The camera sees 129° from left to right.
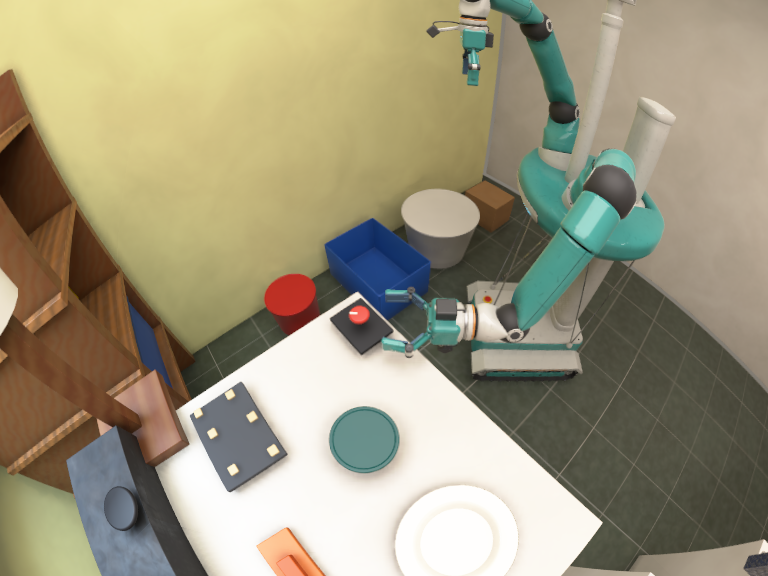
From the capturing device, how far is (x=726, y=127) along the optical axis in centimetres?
97.7

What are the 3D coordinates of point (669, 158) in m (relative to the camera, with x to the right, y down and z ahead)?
(1.644, -0.746, 1.374)

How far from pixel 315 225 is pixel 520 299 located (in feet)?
4.561

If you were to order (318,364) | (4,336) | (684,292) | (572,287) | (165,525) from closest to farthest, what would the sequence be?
(4,336), (165,525), (318,364), (572,287), (684,292)

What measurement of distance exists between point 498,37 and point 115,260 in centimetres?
241.5

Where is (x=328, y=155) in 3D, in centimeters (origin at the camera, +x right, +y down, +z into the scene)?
(-26.4, -63.0, 152.3)

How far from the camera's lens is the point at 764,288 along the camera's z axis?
1.109 m

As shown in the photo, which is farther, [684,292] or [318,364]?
[684,292]

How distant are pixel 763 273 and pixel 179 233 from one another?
3086mm

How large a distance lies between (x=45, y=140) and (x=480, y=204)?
2.279m

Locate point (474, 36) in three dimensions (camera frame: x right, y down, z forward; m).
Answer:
(0.198, -0.550, 0.586)

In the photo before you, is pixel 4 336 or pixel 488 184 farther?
pixel 488 184

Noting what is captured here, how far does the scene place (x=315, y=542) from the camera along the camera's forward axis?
0.399m

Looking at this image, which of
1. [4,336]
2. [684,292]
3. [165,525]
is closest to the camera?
[4,336]

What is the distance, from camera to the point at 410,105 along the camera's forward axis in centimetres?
163.8

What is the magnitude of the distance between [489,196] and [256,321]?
1.639m

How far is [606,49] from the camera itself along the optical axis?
58.2 centimetres

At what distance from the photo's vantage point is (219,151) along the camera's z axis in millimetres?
1155

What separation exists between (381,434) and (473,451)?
152mm

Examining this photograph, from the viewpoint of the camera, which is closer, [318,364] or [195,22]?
[318,364]

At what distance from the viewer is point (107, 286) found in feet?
3.350

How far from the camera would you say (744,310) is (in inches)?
50.37

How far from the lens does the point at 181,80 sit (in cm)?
87.8
